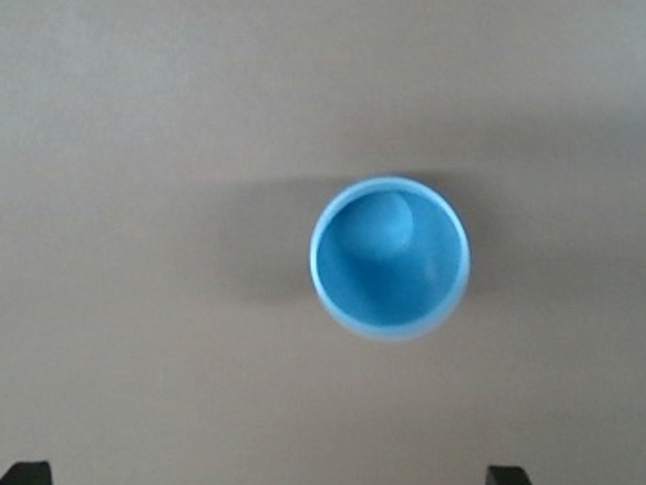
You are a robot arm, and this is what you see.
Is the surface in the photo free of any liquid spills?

Yes, none is visible.

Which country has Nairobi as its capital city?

Kenya.

For this image, determine the depth of the blue cup seen at 393,254. No need to be exact.

About 455 millimetres from the camera.

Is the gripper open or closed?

The gripper appears to be open, as its two dark fingertips are set well apart.

Measure the spot at pixel 336,359 to the blue cup seen at 393,254, straight line. No need to be exact.

~78 millimetres

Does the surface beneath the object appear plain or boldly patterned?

Plain.

